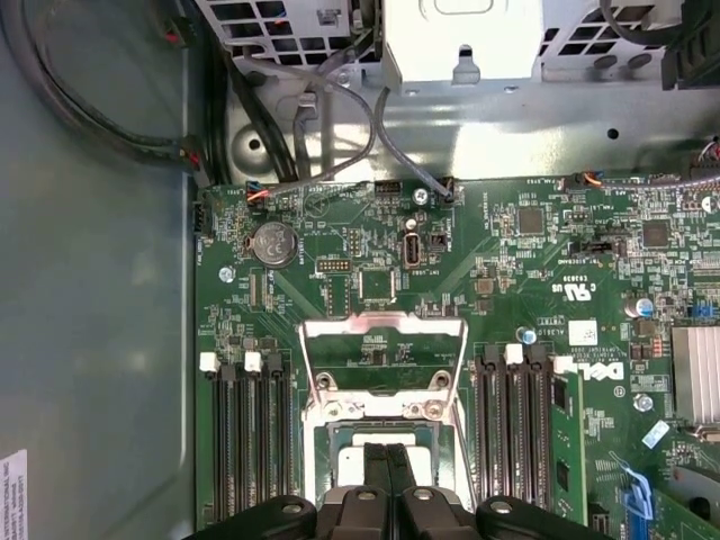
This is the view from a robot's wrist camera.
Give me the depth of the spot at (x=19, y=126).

About 4.5 in.

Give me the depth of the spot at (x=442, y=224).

About 8.4 in.

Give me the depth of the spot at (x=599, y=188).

About 8.3 in.

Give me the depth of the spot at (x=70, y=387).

About 5.2 in.

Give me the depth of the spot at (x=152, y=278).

About 7.2 in.

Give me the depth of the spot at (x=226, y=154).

About 9.3 in.

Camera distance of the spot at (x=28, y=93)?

About 4.7 in.

